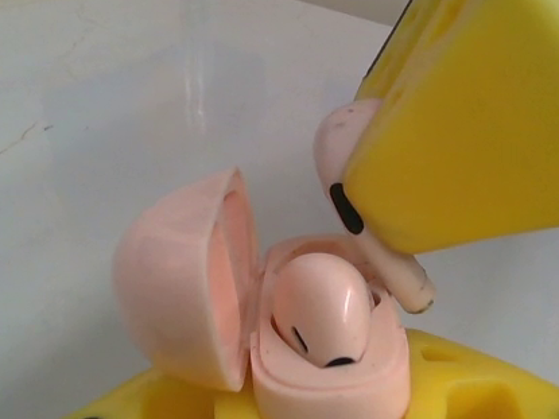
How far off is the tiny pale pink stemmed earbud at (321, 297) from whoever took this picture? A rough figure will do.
7cm
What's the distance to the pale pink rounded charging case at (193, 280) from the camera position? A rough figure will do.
6cm
